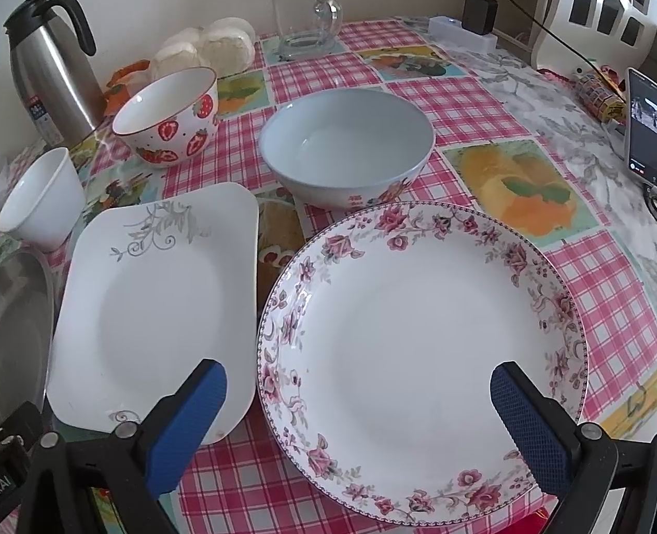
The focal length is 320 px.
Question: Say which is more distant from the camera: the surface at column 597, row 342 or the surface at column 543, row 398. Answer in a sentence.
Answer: Measured from the camera, the farther of the surface at column 597, row 342 and the surface at column 543, row 398 is the surface at column 597, row 342.

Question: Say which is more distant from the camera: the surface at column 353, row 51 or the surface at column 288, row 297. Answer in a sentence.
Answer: Measured from the camera, the farther of the surface at column 353, row 51 and the surface at column 288, row 297 is the surface at column 353, row 51.

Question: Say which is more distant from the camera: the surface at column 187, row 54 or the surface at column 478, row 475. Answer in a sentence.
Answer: Measured from the camera, the farther of the surface at column 187, row 54 and the surface at column 478, row 475 is the surface at column 187, row 54.

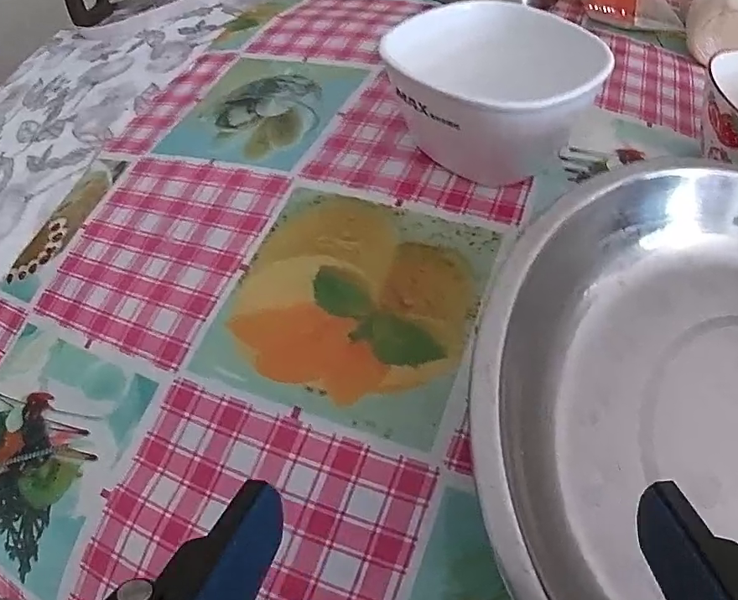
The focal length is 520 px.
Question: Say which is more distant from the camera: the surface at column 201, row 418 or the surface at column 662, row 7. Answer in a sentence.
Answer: Measured from the camera, the farther of the surface at column 201, row 418 and the surface at column 662, row 7 is the surface at column 662, row 7.

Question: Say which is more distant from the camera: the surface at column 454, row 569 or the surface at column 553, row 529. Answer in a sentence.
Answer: Measured from the camera, the farther of the surface at column 454, row 569 and the surface at column 553, row 529 is the surface at column 454, row 569.

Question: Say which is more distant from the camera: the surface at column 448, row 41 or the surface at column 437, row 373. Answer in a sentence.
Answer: Measured from the camera, the farther of the surface at column 448, row 41 and the surface at column 437, row 373 is the surface at column 448, row 41.

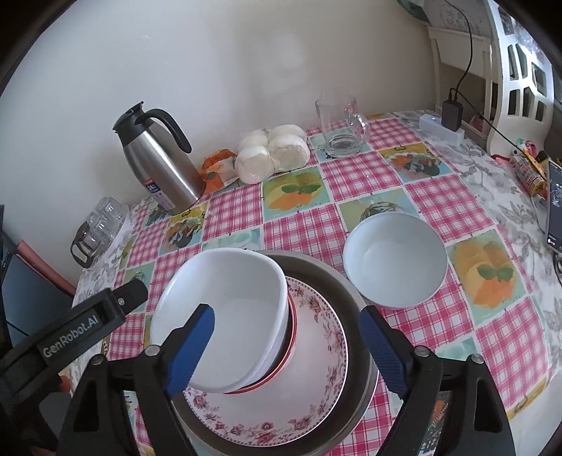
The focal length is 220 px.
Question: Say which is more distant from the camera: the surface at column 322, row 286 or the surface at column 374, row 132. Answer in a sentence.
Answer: Measured from the camera, the farther of the surface at column 322, row 286 and the surface at column 374, row 132 is the surface at column 374, row 132.

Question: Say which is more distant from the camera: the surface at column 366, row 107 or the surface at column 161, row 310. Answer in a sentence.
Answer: Measured from the camera, the farther of the surface at column 366, row 107 and the surface at column 161, row 310 is the surface at column 366, row 107.

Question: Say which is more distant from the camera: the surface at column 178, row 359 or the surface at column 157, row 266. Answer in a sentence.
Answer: Measured from the camera, the farther of the surface at column 178, row 359 and the surface at column 157, row 266 is the surface at column 157, row 266.

